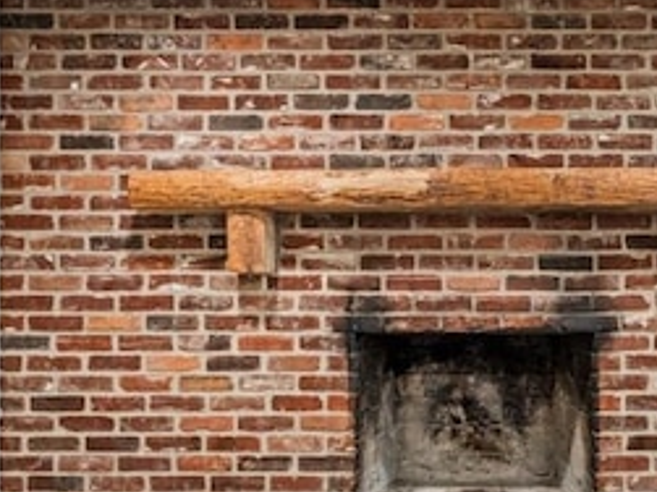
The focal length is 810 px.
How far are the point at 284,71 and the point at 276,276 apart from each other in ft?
2.19

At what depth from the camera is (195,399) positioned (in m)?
2.79

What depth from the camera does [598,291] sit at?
2555 mm

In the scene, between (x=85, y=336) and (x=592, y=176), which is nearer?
(x=592, y=176)

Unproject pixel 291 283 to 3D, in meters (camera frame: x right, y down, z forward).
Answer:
(-0.10, 0.13, 2.76)

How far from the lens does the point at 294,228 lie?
2762mm

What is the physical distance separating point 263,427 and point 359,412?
1.05 ft

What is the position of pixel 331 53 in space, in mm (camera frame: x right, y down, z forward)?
(29, -624, 2755)

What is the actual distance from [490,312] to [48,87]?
163 centimetres

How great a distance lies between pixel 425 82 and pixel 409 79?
5 cm

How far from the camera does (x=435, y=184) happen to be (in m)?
2.49

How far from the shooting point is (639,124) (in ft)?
8.37

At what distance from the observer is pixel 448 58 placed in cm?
268

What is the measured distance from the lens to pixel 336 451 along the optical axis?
8.82 feet

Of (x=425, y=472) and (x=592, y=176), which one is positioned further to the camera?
(x=425, y=472)

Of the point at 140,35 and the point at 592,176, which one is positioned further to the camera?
the point at 140,35

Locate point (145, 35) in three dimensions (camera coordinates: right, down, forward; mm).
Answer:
(-566, -680, 2880)

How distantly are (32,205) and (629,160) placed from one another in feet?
6.46

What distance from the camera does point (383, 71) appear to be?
2.72 m

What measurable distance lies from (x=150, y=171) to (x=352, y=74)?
2.39 ft

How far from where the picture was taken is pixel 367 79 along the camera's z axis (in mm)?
2730
